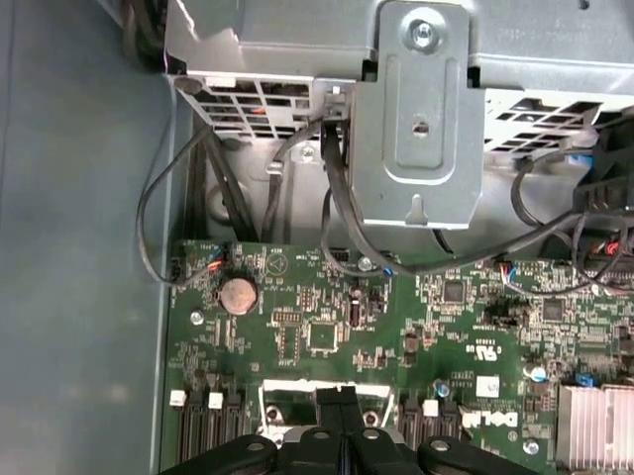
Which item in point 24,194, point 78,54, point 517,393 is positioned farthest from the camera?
point 517,393

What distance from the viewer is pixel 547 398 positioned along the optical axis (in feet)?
0.730

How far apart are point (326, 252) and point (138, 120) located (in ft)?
0.362

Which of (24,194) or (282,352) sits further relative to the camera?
(282,352)

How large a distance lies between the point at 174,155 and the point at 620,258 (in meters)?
0.257

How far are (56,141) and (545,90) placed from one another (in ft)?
0.573

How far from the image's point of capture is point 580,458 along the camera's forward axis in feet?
0.707

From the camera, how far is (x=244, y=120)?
203 millimetres

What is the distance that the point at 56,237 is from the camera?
0.422 feet

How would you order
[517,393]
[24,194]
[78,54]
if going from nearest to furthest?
1. [24,194]
2. [78,54]
3. [517,393]

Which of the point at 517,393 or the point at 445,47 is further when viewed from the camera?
the point at 517,393

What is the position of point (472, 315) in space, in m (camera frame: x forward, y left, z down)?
(0.225, -0.090, 0.042)

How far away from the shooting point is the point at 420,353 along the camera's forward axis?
22.4 cm

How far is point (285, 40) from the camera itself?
14.7 cm

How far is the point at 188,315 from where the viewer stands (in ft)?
0.738

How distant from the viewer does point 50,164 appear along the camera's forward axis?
124mm

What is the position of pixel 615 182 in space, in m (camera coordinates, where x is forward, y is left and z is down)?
(0.157, -0.122, -0.024)

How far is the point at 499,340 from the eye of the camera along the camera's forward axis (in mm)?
225

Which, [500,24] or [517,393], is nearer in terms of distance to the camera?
[500,24]

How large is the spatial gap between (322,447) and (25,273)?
9.9cm

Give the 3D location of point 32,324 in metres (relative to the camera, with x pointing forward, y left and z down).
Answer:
(0.119, 0.087, 0.025)

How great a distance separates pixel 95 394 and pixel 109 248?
0.193ft

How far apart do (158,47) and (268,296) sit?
135 mm
